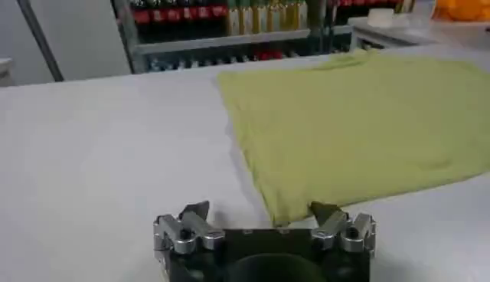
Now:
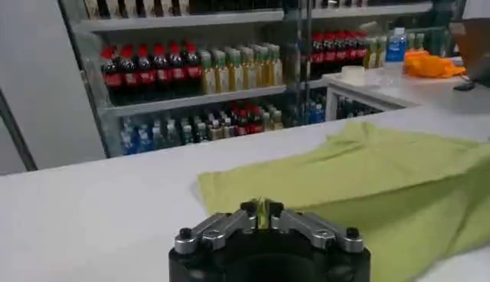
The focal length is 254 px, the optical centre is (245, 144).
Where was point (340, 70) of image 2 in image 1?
[367, 13]
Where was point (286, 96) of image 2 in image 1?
[309, 43]
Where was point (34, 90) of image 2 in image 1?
[68, 29]
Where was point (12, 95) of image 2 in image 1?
[50, 33]
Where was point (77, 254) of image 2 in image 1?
[125, 125]
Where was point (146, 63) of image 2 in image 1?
[173, 1]
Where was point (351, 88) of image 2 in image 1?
[376, 30]
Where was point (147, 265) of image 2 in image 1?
[178, 132]
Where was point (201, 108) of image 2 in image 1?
[225, 51]
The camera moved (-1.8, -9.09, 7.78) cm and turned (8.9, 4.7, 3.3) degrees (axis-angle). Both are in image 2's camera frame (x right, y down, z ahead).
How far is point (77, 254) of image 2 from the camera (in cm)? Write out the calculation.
Match in image 1: (125, 125)
Lens distortion: small
Without the rotation = (125, 125) rotated by (-8.9, -4.7, -3.3) degrees = (98, 172)
Parallax in y = 172 - 254 = -82 px
Pixels from centre = 172 - 144 = 28 px
Depth = (focal length × move down - pixels from centre × move ahead) / parallax = (254 × (-9.09) - 28 × 7.78) / (-82) = (-2308.86 - 217.84) / (-82) = -2526.7 / (-82) = 30.8 cm
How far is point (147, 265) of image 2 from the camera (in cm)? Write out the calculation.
Match in image 1: (178, 132)
Lens distortion: small
Without the rotation = (178, 132) rotated by (-8.9, -4.7, -3.3) degrees = (155, 176)
Parallax in y = 176 - 265 = -89 px
Pixels from centre = 176 - 144 = 32 px
Depth = (focal length × move down - pixels from centre × move ahead) / parallax = (254 × (-9.09) - 32 × 7.78) / (-89) = (-2308.86 - 248.96) / (-89) = -2557.82 / (-89) = 28.7 cm
